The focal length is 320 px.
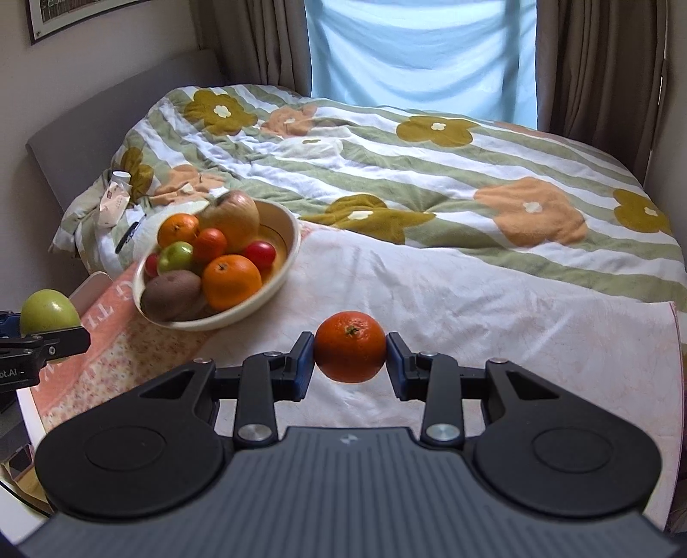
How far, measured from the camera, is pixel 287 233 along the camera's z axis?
1.146 ft

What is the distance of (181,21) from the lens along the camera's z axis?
3.804 feet

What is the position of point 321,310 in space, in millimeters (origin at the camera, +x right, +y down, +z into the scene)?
(-24, 41, 292)

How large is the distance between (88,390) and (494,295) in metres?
0.433

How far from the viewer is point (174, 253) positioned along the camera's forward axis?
29.5 cm

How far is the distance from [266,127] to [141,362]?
1.126 meters

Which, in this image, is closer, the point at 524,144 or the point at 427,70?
the point at 524,144

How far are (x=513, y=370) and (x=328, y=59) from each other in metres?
1.716

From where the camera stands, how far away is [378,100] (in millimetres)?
1441

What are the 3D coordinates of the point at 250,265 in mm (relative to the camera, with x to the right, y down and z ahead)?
(-91, -1, 289)

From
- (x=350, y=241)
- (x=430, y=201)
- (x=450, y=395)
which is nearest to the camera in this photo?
(x=450, y=395)

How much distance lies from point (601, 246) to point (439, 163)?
1.593ft

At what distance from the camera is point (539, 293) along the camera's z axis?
0.278 m

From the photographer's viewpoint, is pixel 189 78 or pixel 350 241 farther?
pixel 189 78

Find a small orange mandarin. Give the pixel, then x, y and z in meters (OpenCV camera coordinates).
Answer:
[350, 347], at (0.001, 0.032, 0.125)

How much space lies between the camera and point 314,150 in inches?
38.12

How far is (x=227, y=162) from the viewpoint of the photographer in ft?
3.322

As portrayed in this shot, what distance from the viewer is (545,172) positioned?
761mm
